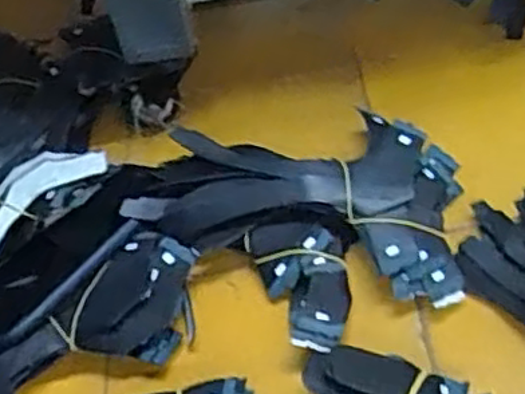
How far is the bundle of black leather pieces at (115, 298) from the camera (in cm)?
51.5
